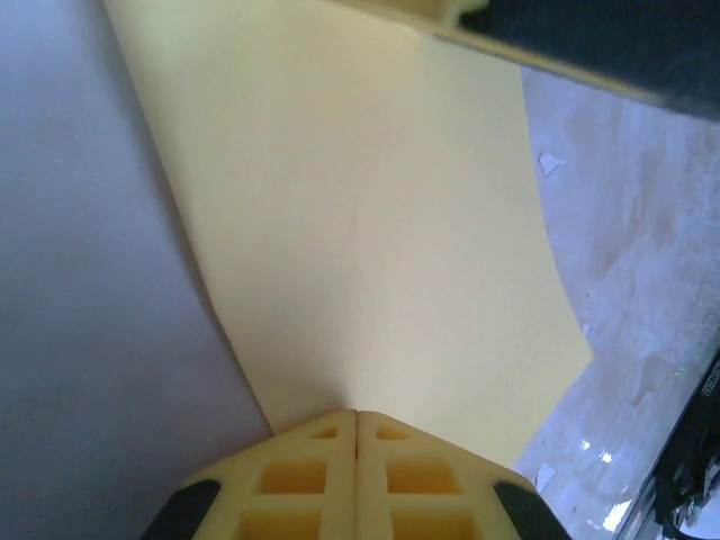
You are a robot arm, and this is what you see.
Depth comparison between the slightly curved paper at 360,225 and the surface at 116,495: which is farther?

the slightly curved paper at 360,225

Give me the range from the camera to the surface at 471,162.

10.8 centimetres

Of the surface at 516,181 and the surface at 379,88, which has the smaller depth?

the surface at 379,88

What's the camera depth reading for the surface at 375,315?

9.5 centimetres

Compute the depth of the surface at 322,267 in camera coordinates.

8.4 centimetres

What's the distance from my viewpoint to the surface at 575,279?

15.5 centimetres

Estimate the distance that separates the surface at 322,267 and the slightly curved paper at 360,225.

1.2 centimetres

